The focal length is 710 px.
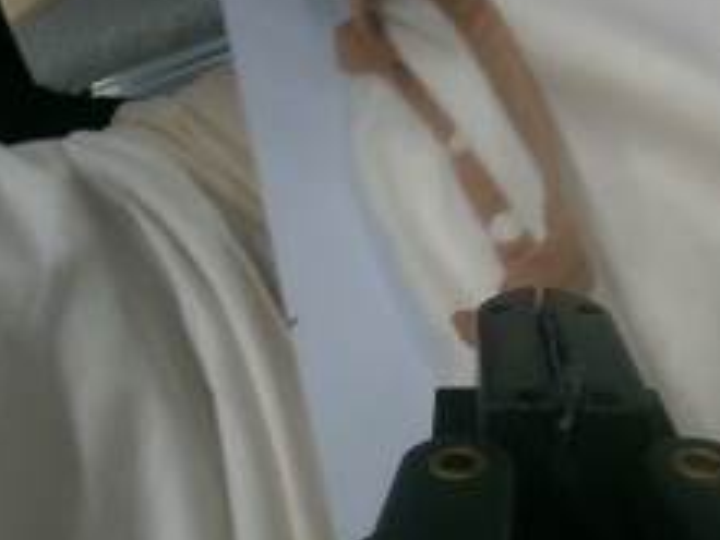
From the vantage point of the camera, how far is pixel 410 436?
147mm

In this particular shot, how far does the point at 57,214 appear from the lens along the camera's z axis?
241 millimetres

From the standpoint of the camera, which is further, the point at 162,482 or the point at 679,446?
the point at 162,482

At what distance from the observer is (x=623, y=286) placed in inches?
5.78

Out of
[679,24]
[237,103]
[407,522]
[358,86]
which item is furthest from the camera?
[237,103]

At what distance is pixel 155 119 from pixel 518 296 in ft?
0.822

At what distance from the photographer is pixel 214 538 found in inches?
7.44

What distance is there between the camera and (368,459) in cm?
14.9

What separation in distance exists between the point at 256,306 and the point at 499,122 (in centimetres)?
9.5

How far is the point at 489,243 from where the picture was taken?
0.536ft

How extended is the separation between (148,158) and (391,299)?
0.158 m

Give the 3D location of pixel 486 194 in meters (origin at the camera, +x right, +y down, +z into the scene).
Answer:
(0.031, -0.018, 0.171)

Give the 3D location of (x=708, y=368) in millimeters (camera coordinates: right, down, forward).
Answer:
(69, 19, 131)

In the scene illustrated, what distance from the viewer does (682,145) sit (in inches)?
6.33

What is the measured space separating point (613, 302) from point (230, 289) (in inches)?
5.05

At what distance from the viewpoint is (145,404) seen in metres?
0.204

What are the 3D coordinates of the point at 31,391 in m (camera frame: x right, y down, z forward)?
(-0.083, 0.032, 0.195)

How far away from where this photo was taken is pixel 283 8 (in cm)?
24.2

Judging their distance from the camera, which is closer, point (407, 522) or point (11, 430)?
point (407, 522)

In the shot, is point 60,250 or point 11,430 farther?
point 60,250

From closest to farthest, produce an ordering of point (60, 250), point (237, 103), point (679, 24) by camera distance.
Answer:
point (679, 24), point (60, 250), point (237, 103)

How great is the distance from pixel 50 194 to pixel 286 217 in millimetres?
97

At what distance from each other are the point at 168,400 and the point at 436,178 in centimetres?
9.8
